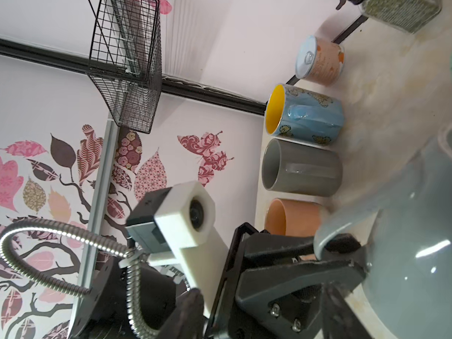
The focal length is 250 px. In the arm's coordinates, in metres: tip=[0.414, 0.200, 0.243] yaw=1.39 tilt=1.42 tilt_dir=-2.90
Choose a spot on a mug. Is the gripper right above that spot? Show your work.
Mug: pixel (304, 115)
Where the gripper would land: (419, 309)
Error right in the picture: about -0.124 m
Error up in the picture: about 0.260 m
Picture right, in the arm's axes = (cos(yaw), sin(yaw)) = (cos(1.39), sin(1.39)) = (0.180, 0.984)
Picture up, in the arm's axes = (-sin(yaw), cos(yaw)) = (-0.984, 0.180)
Move = error right * picture right + error up * picture up = -0.124 * (0.180, 0.984) + 0.260 * (-0.984, 0.180) = (-0.278, -0.075) m
New position = tip + move = (0.414, 0.200) + (-0.278, -0.075) = (0.136, 0.125) m
Distance to move = sqrt((-0.278)^2 + (-0.075)^2) = 0.288 m
Lined up (within 0.02 m)? 0.288 >= 0.02, so no
